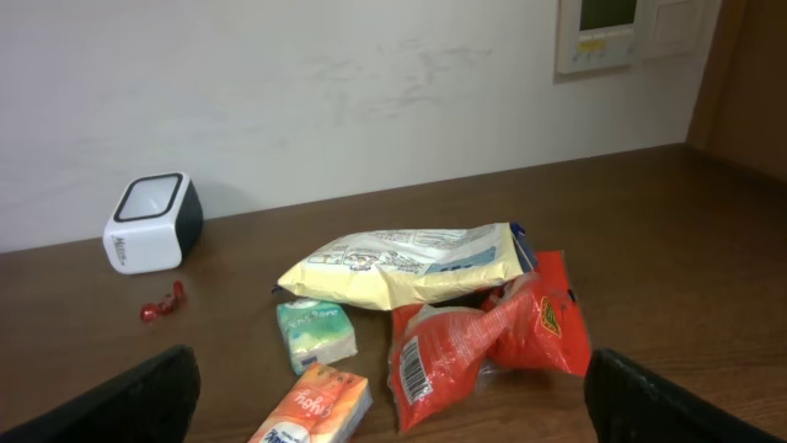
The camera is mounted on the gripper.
| the red bag at (545, 343) horizontal offset from tool tip | right: 0.098 metres |
| forward gap from fingertips along the gripper's axis to the red bag at (545, 343) | 0.126 metres |
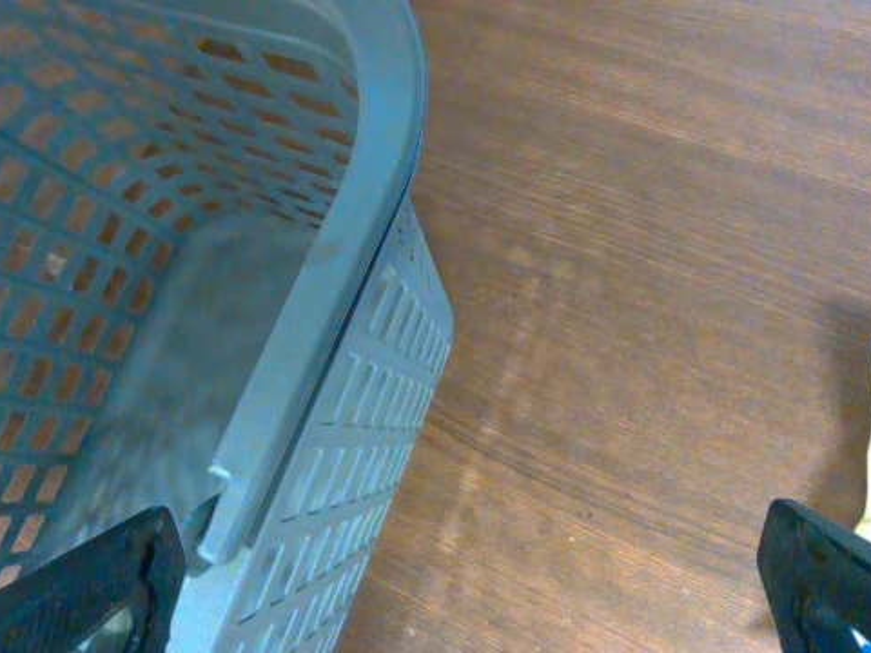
| the basket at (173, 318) horizontal offset from tool tip | left: 0.227 metres |
| forward gap from fingertips along the gripper's axis to the basket | 0.327 metres |
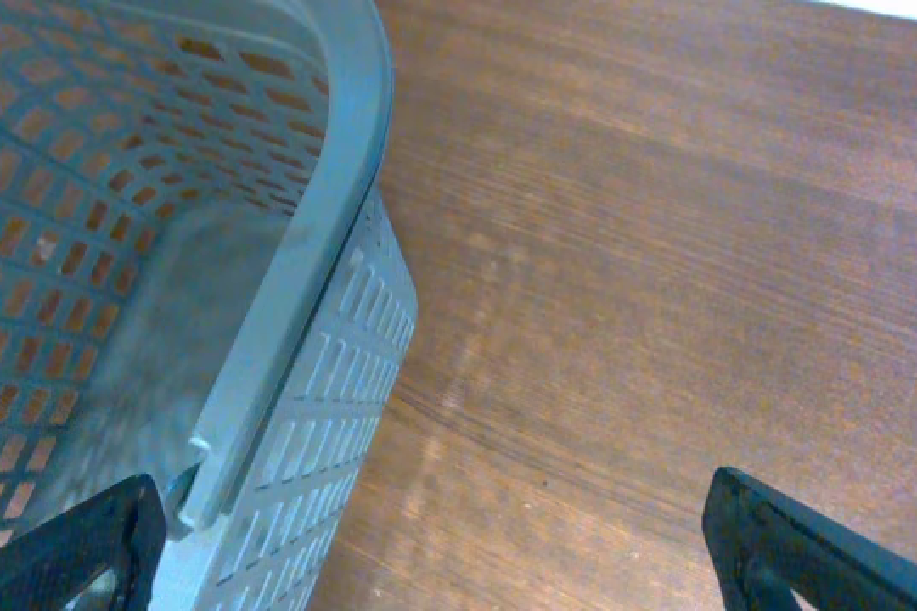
| the grey basket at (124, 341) horizontal offset from tool tip | left: 0.249 metres |
| forward gap from fingertips along the gripper's axis to the grey basket | 0.307 metres |
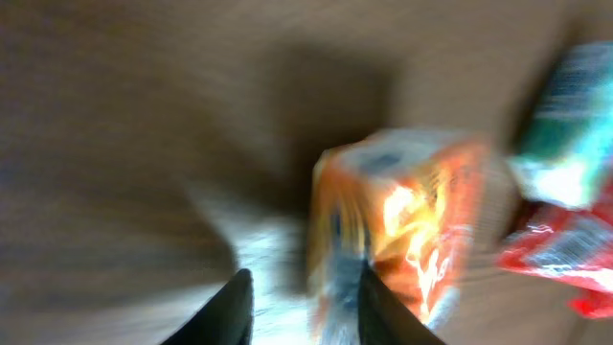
| the packet at (560, 158) horizontal offset from tool tip | right: 0.125 metres |
| forward gap from fingertips along the gripper's axis to the packet at (560, 158) | 0.068 metres |
